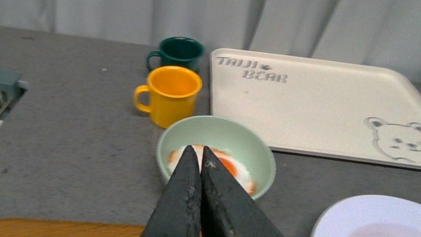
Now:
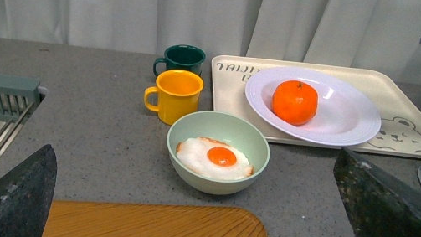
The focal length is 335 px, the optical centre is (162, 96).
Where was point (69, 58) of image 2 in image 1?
[55, 47]
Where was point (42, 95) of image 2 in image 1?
[23, 90]
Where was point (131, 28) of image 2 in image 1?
[124, 17]
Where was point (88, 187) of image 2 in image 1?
[66, 202]
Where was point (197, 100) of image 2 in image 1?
[193, 100]
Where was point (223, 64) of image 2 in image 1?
[224, 58]
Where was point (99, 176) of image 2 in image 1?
[79, 188]
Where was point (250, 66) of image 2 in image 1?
[254, 61]
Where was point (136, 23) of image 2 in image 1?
[129, 11]
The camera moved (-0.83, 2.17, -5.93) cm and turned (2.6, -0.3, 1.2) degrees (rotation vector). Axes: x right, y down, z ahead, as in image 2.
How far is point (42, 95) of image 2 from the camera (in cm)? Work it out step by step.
Match in image 1: (23, 90)
Lens distortion: small
Corrected for the turn = (23, 90) rotated by (-2.6, 0.3, -1.2) degrees = (25, 108)
Parallax in x = 25 − 42 = -17 px
Pixels from centre = 25 − 162 = -137 px
Depth = (focal length × move right − pixels from centre × move ahead) / parallax = (335 × (-0.83) − (-137) × (-5.93)) / (-17) = (-278.05 − 812.41) / (-17) = -1090.46 / (-17) = 64.1 cm
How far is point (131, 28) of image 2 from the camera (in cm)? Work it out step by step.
Match in image 1: (124, 17)
Lens distortion: small
Corrected for the turn = (124, 17) rotated by (-2.6, 0.3, -1.2) degrees = (125, 34)
Parallax in x = 125 − 131 = -6 px, too small to triangulate
Depth by eye ≈ 72.7 cm
